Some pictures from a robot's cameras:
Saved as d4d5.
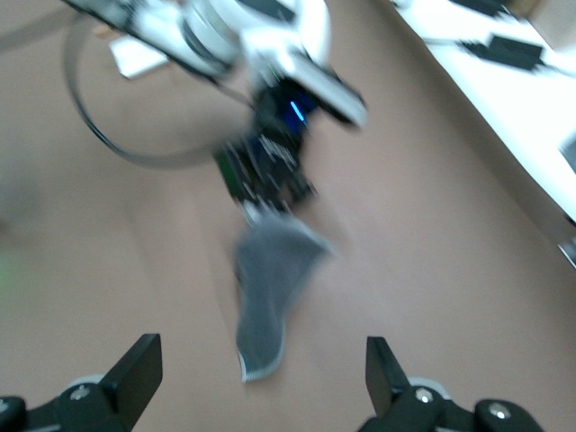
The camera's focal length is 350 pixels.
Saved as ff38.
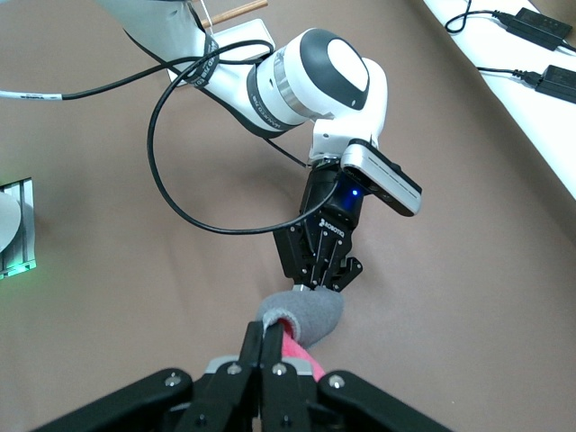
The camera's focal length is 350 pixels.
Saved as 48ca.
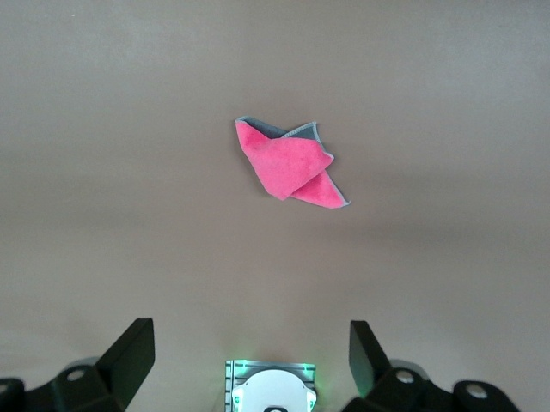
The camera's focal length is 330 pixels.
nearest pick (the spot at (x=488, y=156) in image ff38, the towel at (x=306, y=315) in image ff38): The towel at (x=306, y=315) in image ff38
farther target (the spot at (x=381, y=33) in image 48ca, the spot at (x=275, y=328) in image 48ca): The spot at (x=275, y=328) in image 48ca
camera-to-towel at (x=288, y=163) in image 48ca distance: 521 mm
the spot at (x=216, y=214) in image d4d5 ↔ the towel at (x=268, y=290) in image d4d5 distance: 185 mm
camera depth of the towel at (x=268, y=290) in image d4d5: 519 mm
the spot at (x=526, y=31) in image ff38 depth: 738 mm
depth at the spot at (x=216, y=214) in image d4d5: 626 mm
